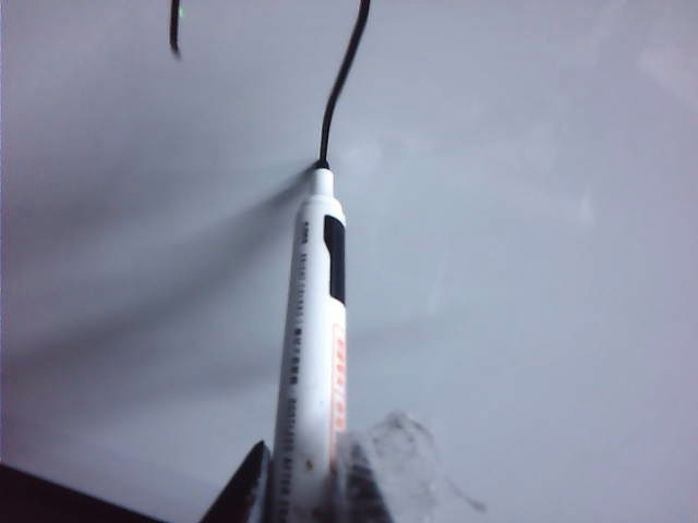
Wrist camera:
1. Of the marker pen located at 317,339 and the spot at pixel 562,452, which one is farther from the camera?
The spot at pixel 562,452.
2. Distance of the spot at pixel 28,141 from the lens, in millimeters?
Approx. 209 millimeters.
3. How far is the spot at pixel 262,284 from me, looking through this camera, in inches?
Approx. 8.4 inches.
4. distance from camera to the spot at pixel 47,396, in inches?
Approx. 11.5 inches.
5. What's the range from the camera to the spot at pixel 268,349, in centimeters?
Approx. 22.7 centimeters.
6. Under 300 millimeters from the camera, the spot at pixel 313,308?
Yes.
